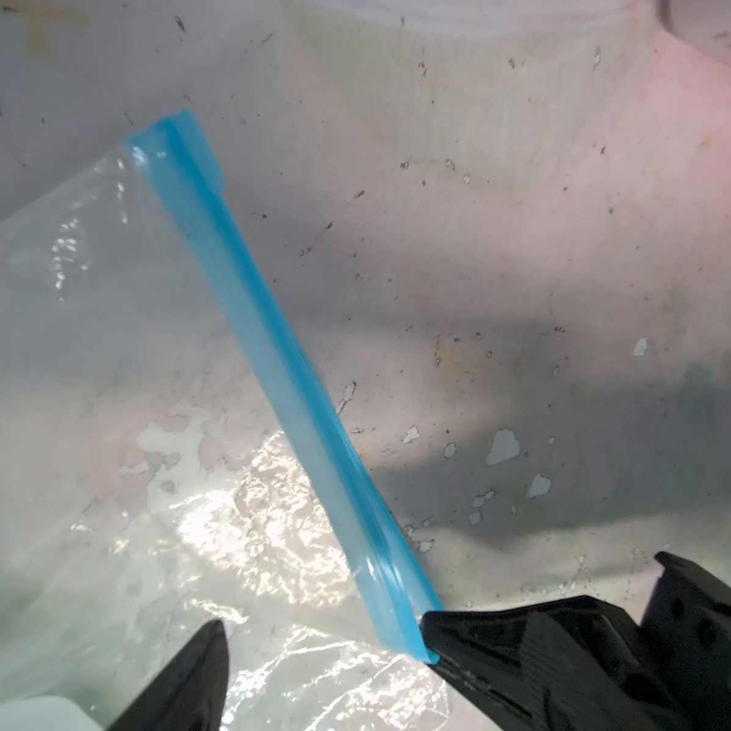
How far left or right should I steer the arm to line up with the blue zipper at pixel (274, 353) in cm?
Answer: left: 3.9
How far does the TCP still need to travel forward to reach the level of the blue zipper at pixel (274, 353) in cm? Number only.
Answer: 9.3
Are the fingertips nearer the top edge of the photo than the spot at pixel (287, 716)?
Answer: yes
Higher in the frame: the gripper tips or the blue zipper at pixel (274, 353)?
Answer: the blue zipper at pixel (274, 353)
